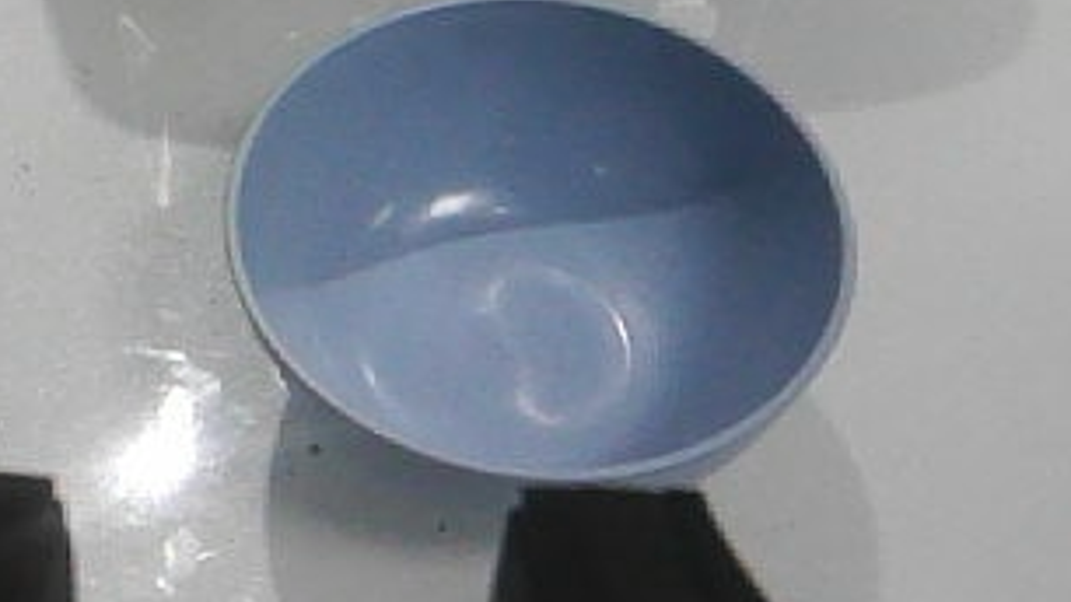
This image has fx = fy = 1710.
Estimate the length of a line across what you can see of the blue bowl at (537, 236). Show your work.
Actual size ≈ 13.2 cm
Opposite edges: (232, 232), (847, 250)
Apparent size = √((847 − 232)² + (250 − 232)²) = 615 px
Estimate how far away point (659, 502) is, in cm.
11.4
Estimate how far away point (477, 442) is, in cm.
39.5
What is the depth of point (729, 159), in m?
0.41
